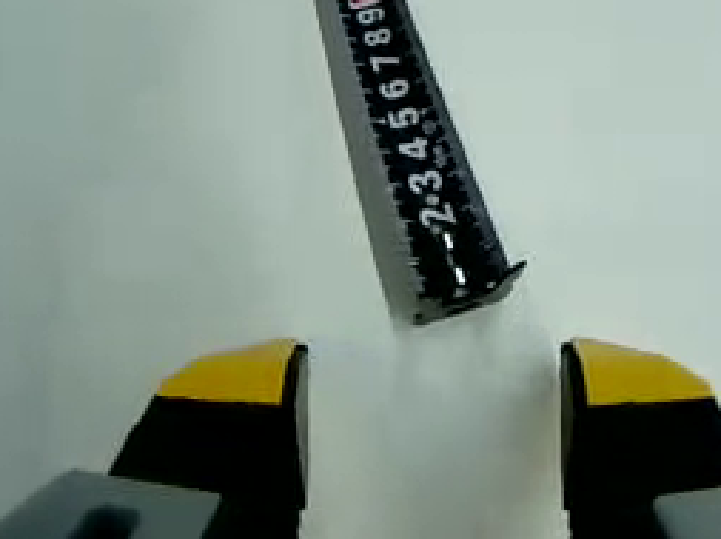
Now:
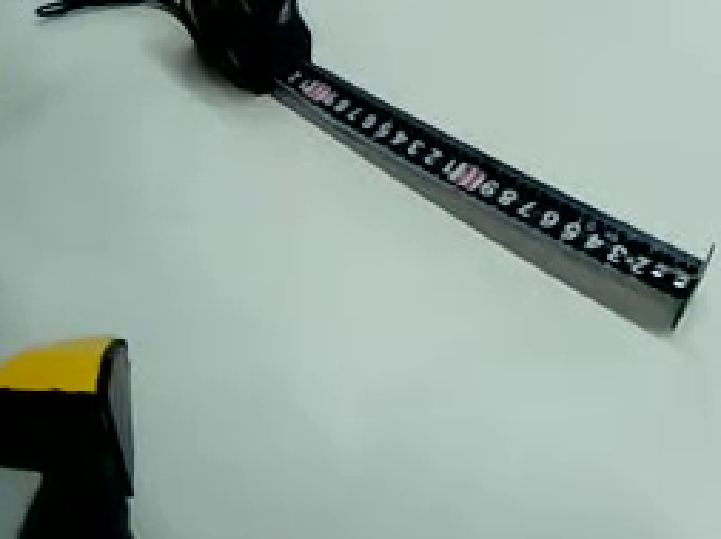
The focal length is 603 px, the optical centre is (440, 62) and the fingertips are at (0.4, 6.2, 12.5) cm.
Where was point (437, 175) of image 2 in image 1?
out of view
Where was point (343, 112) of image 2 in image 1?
out of view
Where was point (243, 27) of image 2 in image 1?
out of view
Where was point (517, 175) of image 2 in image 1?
[406, 18]
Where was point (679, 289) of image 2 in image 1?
[457, 285]
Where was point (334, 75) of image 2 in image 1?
out of view
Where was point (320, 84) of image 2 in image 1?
out of view
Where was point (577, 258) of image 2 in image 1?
[375, 156]
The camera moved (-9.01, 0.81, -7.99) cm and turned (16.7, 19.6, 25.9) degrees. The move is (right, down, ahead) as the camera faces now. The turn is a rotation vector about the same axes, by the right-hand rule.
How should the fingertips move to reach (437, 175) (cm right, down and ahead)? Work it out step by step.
Same point in image 1: out of view, so can't triangulate
Depth ≈ 24.7 cm
Right of the camera = (x - centre x) * depth / focal length = (437 - 440) * 24.7 / 603 = -0.1 cm
Down from the camera = (y - centre y) * depth / focal length = (175 - 62) * 24.7 / 603 = 4.6 cm
From the fingertips = (right, down, depth) - fingertips = (-0.1, 4.6, 24.7) - (0.4, 6.2, 12.5) = (-0.5, -1.6, 12.2) cm
Would closing now pinch that exact spot? no
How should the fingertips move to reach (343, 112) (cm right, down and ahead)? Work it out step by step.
Same point in image 1: out of view, so can't triangulate
Depth ≈ 28.7 cm
Right of the camera = (x - centre x) * depth / focal length = (343 - 440) * 28.7 / 603 = -4.6 cm
Down from the camera = (y - centre y) * depth / focal length = (112 - 62) * 28.7 / 603 = 2.4 cm
From the fingertips = (right, down, depth) - fingertips = (-4.6, 2.4, 28.7) - (0.4, 6.2, 12.5) = (-5.0, -3.8, 16.2) cm
Would closing now pinch that exact spot? no
